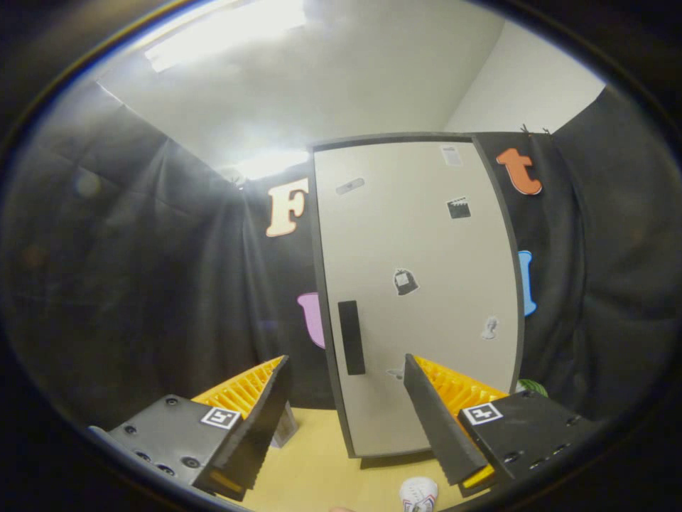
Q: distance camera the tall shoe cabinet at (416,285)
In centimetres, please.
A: Around 36.2 cm
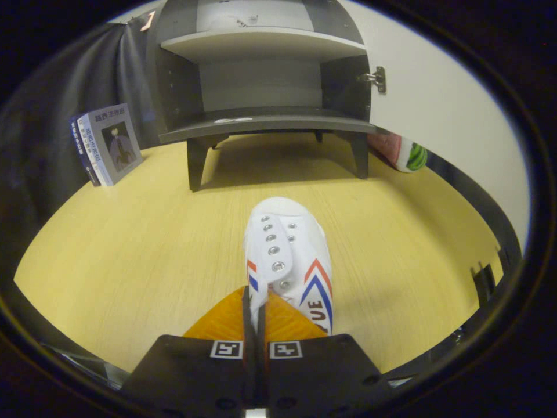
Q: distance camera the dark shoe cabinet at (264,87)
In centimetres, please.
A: Around 44.4 cm
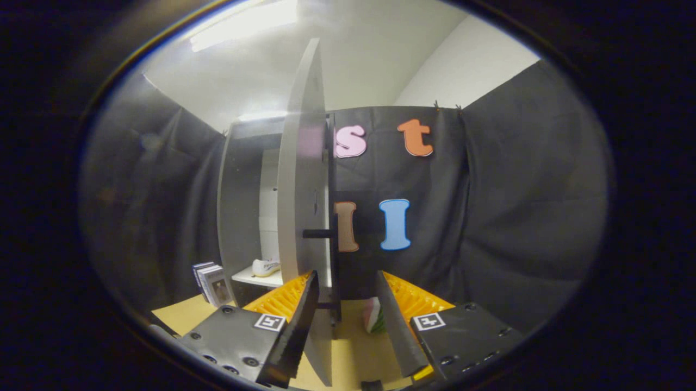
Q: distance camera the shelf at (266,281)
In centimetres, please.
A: Around 48.4 cm
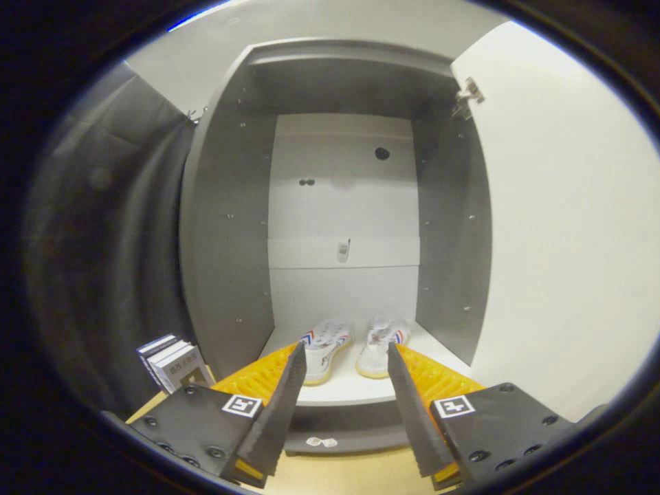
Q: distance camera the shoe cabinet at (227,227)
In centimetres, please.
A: Around 28.4 cm
